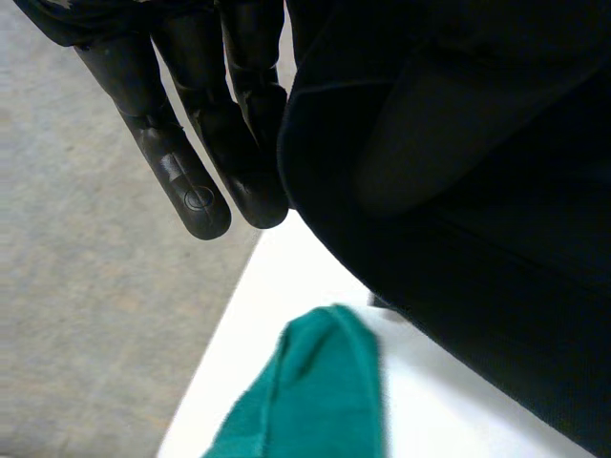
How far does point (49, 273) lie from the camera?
0.54m

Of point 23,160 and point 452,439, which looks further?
point 23,160

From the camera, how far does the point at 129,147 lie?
0.57 metres

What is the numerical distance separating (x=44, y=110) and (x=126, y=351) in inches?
14.82

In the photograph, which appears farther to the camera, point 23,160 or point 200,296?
point 200,296

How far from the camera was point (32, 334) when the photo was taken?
53.6 centimetres

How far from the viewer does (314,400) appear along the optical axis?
303 millimetres

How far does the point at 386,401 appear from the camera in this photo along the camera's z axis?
0.26m

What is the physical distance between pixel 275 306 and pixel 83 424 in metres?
0.38

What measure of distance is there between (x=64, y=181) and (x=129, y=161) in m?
0.09

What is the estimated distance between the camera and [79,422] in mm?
570

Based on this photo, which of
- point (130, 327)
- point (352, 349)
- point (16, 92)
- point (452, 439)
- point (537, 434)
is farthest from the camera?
point (130, 327)

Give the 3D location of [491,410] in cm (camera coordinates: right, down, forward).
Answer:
(9.9, 9.6, 19.9)

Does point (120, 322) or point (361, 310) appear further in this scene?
point (120, 322)

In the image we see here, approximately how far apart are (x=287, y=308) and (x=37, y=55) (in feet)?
1.60

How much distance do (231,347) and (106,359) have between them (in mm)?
207

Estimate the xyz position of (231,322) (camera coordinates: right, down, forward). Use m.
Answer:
(-0.119, 0.143, 0.594)

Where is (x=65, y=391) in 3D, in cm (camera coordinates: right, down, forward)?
(-36.3, 24.1, 55.9)

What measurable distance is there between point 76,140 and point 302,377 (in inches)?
18.53

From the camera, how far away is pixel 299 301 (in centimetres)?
42.9

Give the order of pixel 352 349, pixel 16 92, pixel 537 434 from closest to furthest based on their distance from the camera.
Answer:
1. pixel 537 434
2. pixel 352 349
3. pixel 16 92

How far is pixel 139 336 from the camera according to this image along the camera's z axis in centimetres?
59.7

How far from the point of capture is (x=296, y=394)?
0.32m
